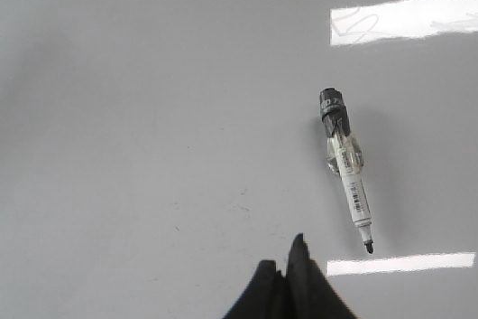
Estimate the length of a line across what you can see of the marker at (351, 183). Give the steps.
True span ≈ 13.6 cm
Opposite edges: (325, 90), (371, 253)
Span in pixels = sqrt((371 - 325)^2 + (253 - 90)^2) = 169 px
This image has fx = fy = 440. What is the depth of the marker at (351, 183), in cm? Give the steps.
Depth = focal length * true span / span in pixels = 440 * 13.6 / 169 = 35.4 cm
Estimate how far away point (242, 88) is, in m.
0.396
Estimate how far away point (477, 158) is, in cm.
37.6
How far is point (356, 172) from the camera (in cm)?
35.2
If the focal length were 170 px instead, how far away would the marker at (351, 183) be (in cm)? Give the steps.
Depth = focal length * true span / span in pixels = 170 * 13.6 / 169 = 13.7 cm
